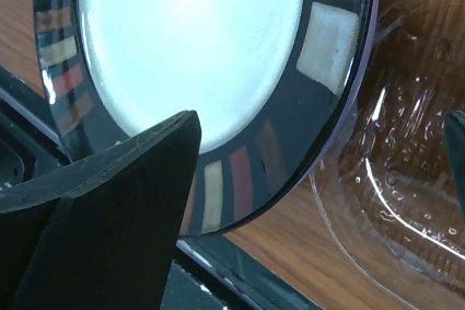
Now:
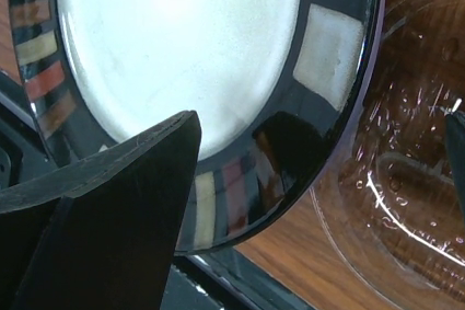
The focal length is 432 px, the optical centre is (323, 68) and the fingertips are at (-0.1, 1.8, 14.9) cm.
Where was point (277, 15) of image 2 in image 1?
[282, 15]
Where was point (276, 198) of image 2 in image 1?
[279, 180]
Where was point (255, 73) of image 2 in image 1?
[261, 69]
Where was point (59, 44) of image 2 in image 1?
[79, 48]
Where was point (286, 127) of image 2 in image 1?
[290, 115]
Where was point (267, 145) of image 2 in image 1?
[272, 133]
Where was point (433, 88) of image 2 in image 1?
[427, 86]
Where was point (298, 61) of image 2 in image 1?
[301, 55]
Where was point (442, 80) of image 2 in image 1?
[435, 79]
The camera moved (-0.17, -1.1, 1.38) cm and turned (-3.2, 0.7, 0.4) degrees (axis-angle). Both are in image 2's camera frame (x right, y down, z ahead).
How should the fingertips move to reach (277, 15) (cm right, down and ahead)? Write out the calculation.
Same point in image 1: (282, 15)
Lens distortion: small
With the camera's turn undone = (282, 15) rotated by (3.2, -0.7, -0.4) degrees = (276, -9)
Shift in y = -9 - 15 = -24 px
Pixels from centre = -9 - 68 = -77 px
Depth = (focal length × move down - pixels from centre × move ahead) / shift = (432 × (-1.1) - (-77) × 1.38) / (-24) = (-475.2 - (-106.26)) / (-24) = -368.94 / (-24) = 15.4 cm
Right of the camera = (x - centre x) × depth / focal length = (277 - 323) × 15.4 / 432 = -1.6 cm
Down from the camera = (y - centre y) × depth / focal length = (15 - 68) × 15.4 / 432 = -1.9 cm
From the fingertips = (right, down, depth) - fingertips = (-1.6, -1.9, 15.4) - (-0.1, 1.8, 14.9) = (-1.5, -3.7, 0.5) cm
Between the fingers? no
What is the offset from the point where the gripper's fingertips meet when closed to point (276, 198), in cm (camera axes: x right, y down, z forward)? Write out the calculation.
Same point in image 1: (279, 180)
Lens distortion: small
With the camera's turn undone = (279, 180) rotated by (3.2, -0.7, -0.4) degrees = (275, 155)
Shift in y = 155 - 198 = -43 px
Pixels from centre = 155 - 68 = 87 px
Depth = (focal length × move down - pixels from centre × move ahead) / shift = (432 × (-1.1) - 87 × 1.38) / (-43) = (-475.2 - 120.06) / (-43) = -595.26 / (-43) = 13.8 cm
Right of the camera = (x - centre x) × depth / focal length = (276 - 323) × 13.8 / 432 = -1.5 cm
Down from the camera = (y - centre y) × depth / focal length = (198 - 68) × 13.8 / 432 = 4.2 cm
From the fingertips = (right, down, depth) - fingertips = (-1.5, 4.2, 13.8) - (-0.1, 1.8, 14.9) = (-1.4, 2.4, -1.1) cm
Between the fingers? maybe
